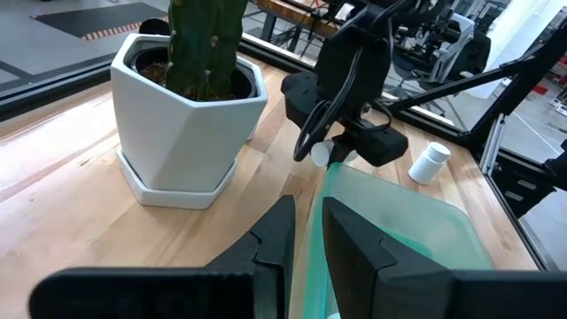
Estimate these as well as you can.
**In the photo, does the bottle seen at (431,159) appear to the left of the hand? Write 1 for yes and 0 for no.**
0

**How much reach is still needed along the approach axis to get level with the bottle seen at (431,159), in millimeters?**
358 millimeters

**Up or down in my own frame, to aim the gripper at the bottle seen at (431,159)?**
down

